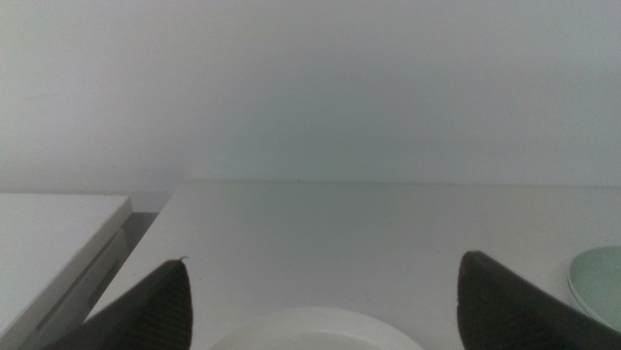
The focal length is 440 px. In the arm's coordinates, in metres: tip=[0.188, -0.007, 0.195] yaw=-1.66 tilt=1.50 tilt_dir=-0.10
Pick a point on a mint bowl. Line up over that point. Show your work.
Mint bowl: at (597, 286)
Where the gripper would land: below the picture
Gap right in the picture ≈ 0.284 m
Gap up in the picture ≈ 0.247 m
Picture right, in the arm's axes = (cos(yaw), sin(yaw)) = (cos(-1.66), sin(-1.66)) = (-0.089, -0.996)
Picture up, in the arm's axes = (-sin(yaw), cos(yaw)) = (0.996, -0.089)
Move = gap right * picture right + gap up * picture up = 0.284 * (-0.089, -0.996) + 0.247 * (0.996, -0.089) = (0.221, -0.305) m
Goal = tip + move = (0.188, -0.007) + (0.221, -0.305) = (0.409, -0.312) m
Distance to move = sqrt(0.221^2 + (-0.305)^2) = 0.377 m
Lined up before moving (within 0.02 m)? 0.377 >= 0.02, so no
